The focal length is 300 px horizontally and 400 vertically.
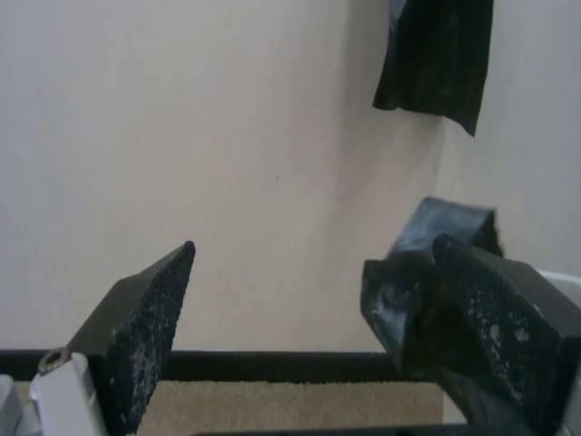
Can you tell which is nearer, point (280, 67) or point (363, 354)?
point (280, 67)

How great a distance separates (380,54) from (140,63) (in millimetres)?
357

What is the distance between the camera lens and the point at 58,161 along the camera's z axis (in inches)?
18.38

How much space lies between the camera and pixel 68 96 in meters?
0.439

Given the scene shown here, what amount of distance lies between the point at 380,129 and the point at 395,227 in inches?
5.51

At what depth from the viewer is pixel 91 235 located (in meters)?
0.506

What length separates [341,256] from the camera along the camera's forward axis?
1.815 ft

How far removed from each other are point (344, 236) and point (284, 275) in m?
0.126

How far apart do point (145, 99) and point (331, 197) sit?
321 millimetres

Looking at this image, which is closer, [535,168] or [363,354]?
[535,168]

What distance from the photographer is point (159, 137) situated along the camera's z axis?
461 millimetres

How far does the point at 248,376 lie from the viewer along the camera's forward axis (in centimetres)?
61.8

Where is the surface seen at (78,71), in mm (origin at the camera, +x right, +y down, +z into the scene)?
(-312, -165, 430)

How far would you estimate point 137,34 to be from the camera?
16.53 inches

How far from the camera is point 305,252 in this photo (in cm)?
54.8

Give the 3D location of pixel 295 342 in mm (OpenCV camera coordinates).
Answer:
(12, 187, 604)
